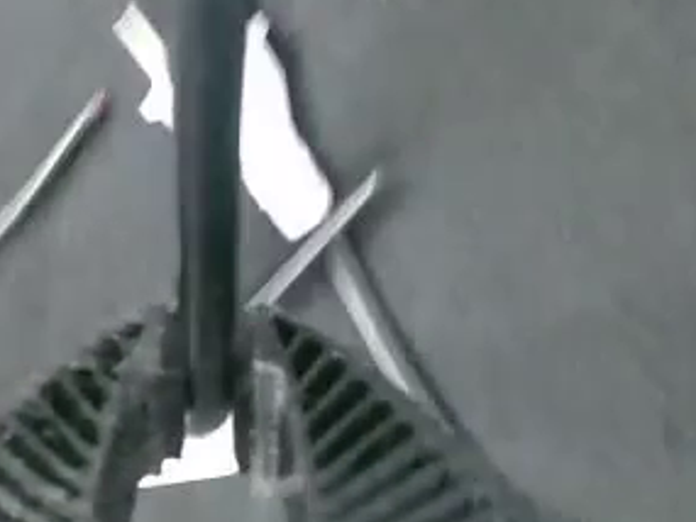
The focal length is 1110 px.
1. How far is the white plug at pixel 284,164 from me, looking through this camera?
8.1 inches
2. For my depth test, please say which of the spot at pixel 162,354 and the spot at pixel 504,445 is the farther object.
The spot at pixel 504,445
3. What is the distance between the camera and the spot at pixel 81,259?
8.7 inches
